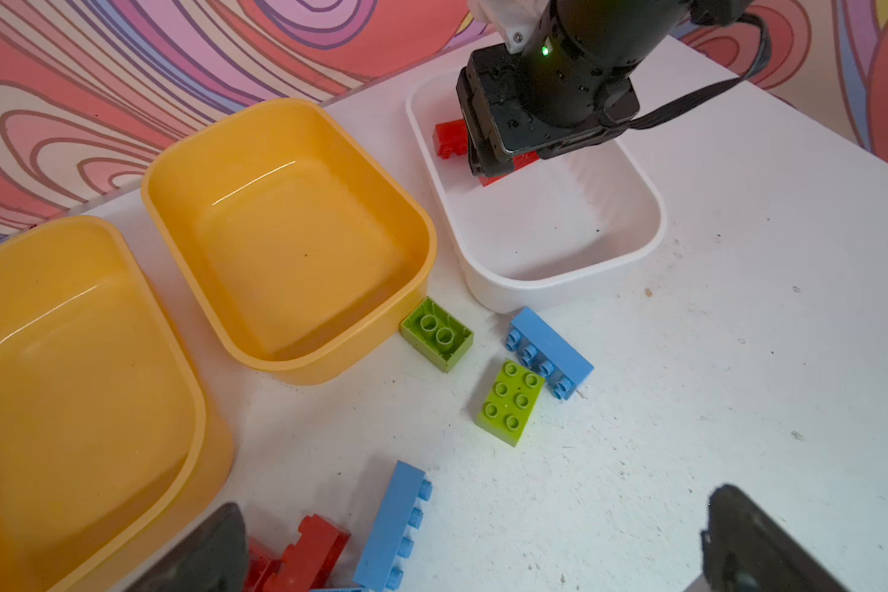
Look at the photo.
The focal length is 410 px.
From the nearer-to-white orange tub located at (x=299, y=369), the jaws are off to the right as seen in the photo.
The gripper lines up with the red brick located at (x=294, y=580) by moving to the left.
